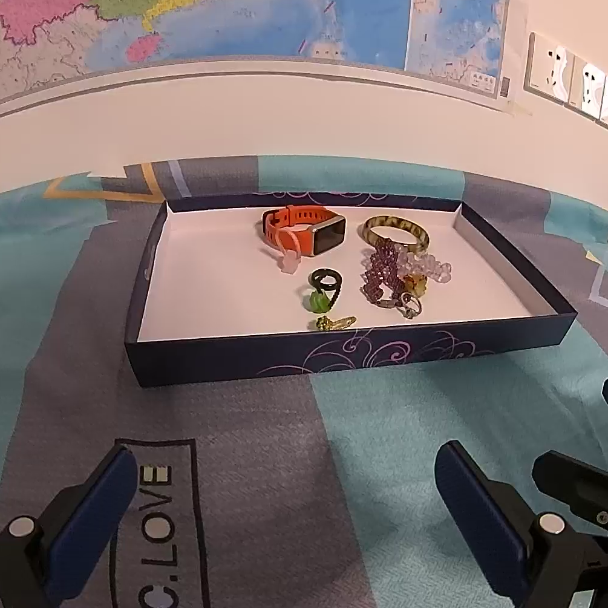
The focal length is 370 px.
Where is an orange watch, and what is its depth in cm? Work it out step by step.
Location: (324, 233)
Edge pixels: (262, 230), (345, 230)
Size in the image = 345 − 262 = 83 px
True size ≈ 6.7 cm
Distance = focal length × true size / size in the image = 370 × 6.7 / 83 = 29.9 cm
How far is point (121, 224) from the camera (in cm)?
32.1
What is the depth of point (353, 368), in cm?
20.4
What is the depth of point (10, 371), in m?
0.19
